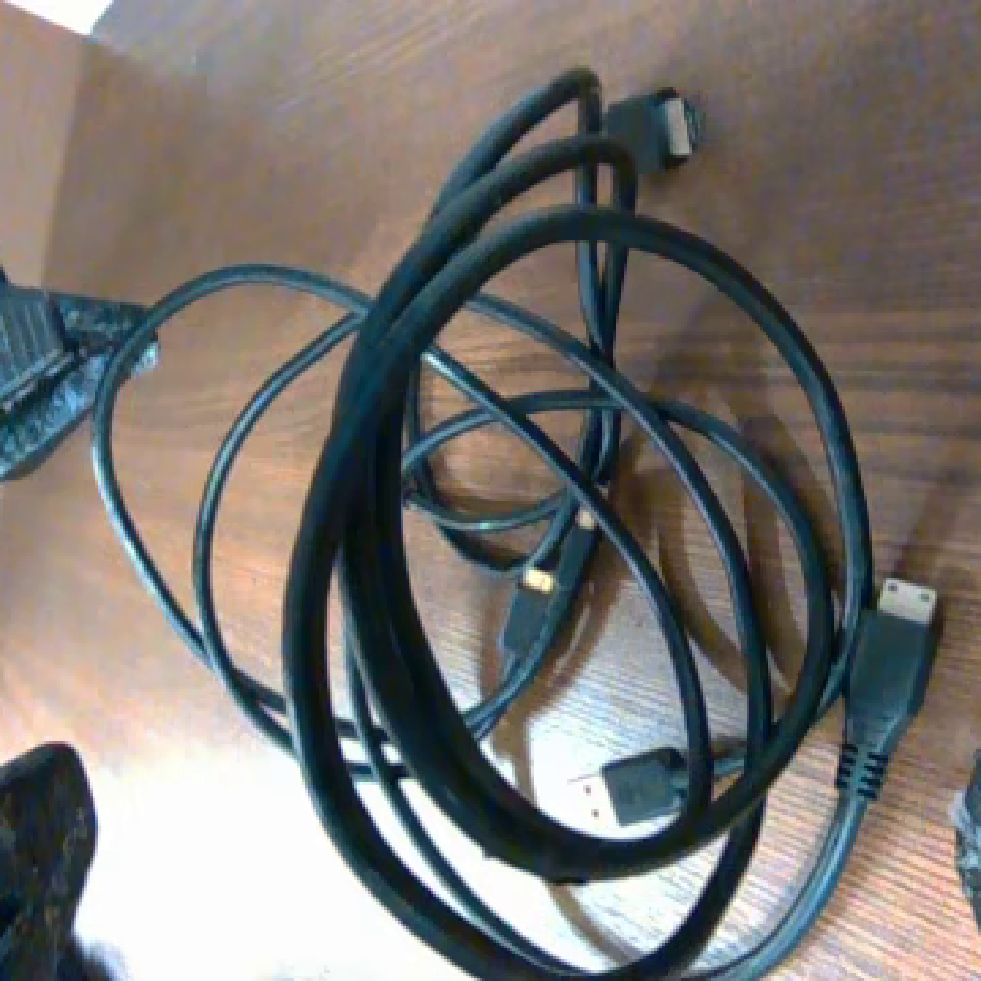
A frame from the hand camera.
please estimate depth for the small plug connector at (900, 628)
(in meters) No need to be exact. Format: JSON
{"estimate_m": 0.18}

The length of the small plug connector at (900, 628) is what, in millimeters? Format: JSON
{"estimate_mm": 44}

